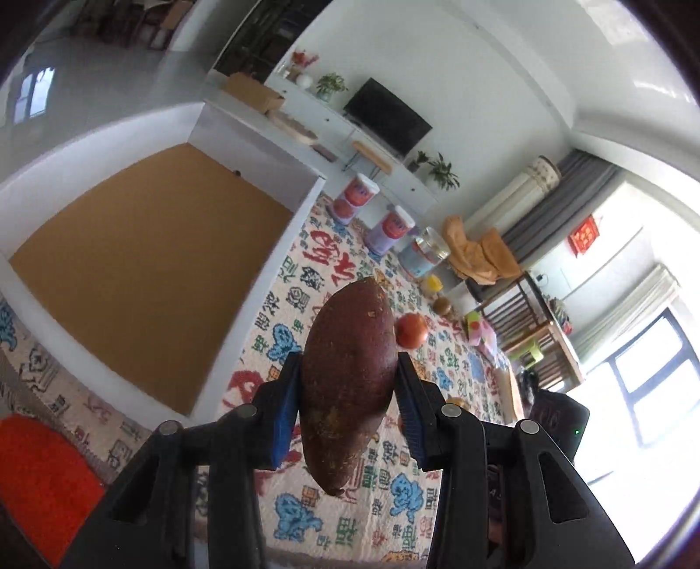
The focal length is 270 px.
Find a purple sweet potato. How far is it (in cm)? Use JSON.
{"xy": [348, 372], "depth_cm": 9.6}
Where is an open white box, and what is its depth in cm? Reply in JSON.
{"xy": [145, 267], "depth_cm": 25.7}
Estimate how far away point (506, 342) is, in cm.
204.8
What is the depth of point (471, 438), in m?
0.06
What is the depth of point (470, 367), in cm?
65.3
